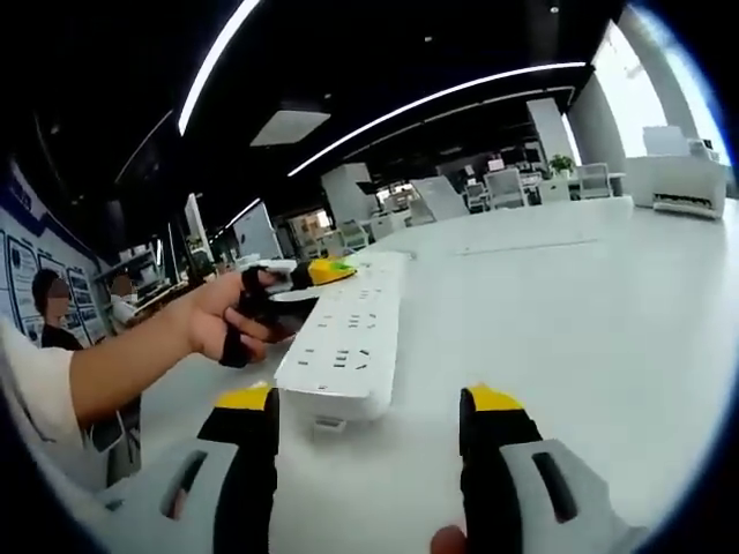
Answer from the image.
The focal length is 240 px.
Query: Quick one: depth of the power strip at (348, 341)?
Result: 16.9 centimetres.
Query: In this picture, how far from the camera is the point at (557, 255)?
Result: 28.9 centimetres.
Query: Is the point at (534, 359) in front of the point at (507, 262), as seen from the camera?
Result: Yes.
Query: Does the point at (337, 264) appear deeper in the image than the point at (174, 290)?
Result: No.
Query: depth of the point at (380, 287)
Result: 23.7 centimetres.
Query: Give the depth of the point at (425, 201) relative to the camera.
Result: 129.6 centimetres.
